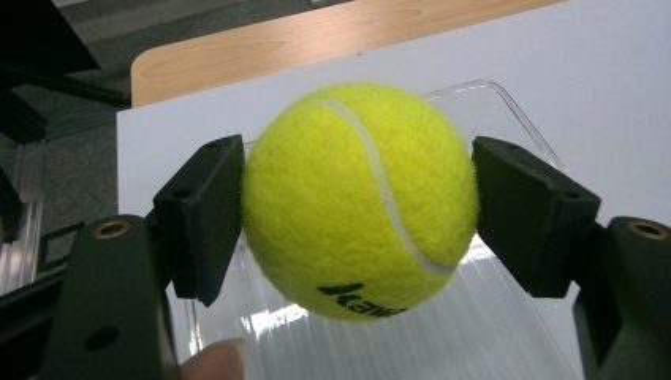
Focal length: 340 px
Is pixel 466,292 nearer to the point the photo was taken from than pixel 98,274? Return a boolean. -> false
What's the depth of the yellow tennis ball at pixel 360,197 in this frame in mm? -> 65 mm
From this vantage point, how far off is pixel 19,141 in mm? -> 1092 mm
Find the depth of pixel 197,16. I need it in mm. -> 1420 mm
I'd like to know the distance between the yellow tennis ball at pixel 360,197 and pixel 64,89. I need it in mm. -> 1295 mm
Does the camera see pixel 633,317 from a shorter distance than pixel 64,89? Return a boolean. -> true
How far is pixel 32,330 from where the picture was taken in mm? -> 62 mm
